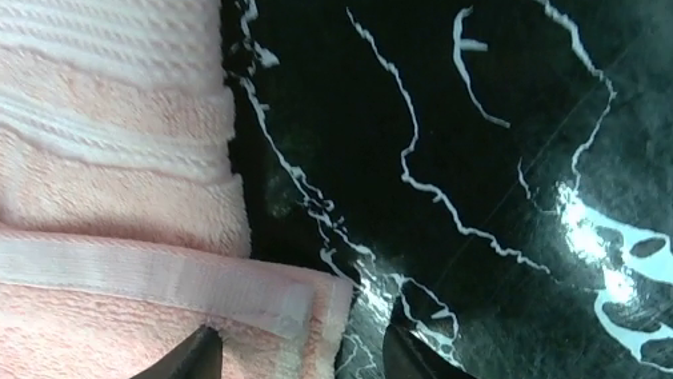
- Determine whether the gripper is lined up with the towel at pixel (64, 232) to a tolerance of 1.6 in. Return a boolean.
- false
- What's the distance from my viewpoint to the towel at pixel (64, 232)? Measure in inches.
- approximately 6.1 in
